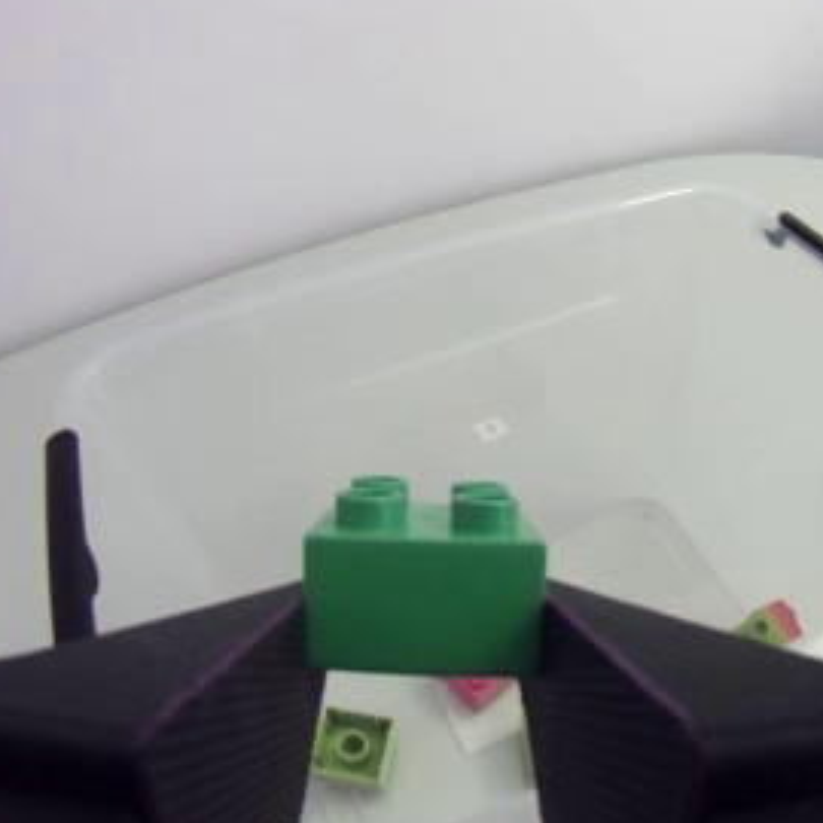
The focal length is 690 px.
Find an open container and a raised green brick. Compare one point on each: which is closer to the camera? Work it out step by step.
Open container: at (696, 309), depth ≈ 29.8 cm
Raised green brick: at (425, 574), depth ≈ 9.4 cm
Compare the depths: 9.4 < 29.8
Answer: raised green brick
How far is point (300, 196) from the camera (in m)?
0.568
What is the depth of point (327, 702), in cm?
30.2
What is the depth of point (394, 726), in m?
0.271
